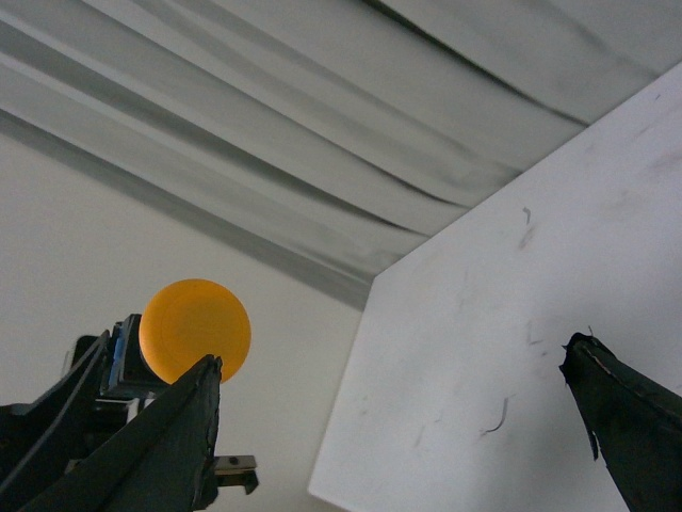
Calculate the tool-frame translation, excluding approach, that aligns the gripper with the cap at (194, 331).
left: 5.8 centimetres; down: 2.3 centimetres

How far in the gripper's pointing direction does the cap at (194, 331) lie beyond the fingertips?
around 3.7 centimetres

